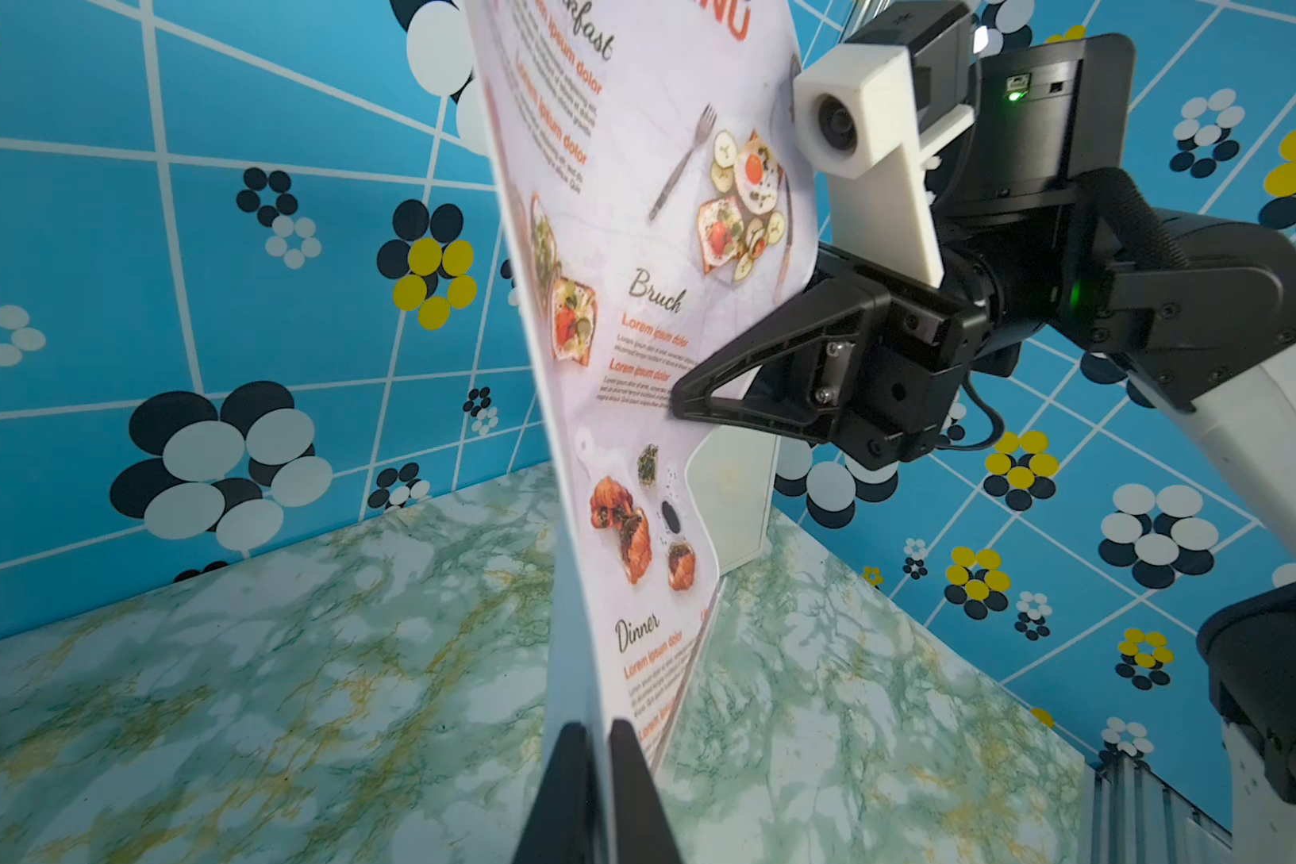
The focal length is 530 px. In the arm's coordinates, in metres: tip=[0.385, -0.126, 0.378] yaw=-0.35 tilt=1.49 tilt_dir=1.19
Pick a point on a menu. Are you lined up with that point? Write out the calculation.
Menu: pixel (652, 170)
Where the gripper would land, going straight down: (585, 748)
Error right in the image ~ 0.001 m
Error up in the image ~ 0.138 m
Image right, in the arm's axes = (cos(yaw), sin(yaw)) = (cos(-0.35), sin(-0.35)) = (0.939, -0.343)
Image up, in the arm's axes = (-sin(yaw), cos(yaw)) = (0.343, 0.939)
Move = error right * image right + error up * image up = 0.001 * (0.939, -0.343) + 0.138 * (0.343, 0.939) = (0.048, 0.129) m
Goal = tip + move = (0.385, -0.126) + (0.048, 0.129) = (0.433, 0.003) m
Length of the move = sqrt(0.048**2 + 0.129**2) = 0.138 m
Lined up (within 0.02 m)? 0.138 >= 0.02, so no
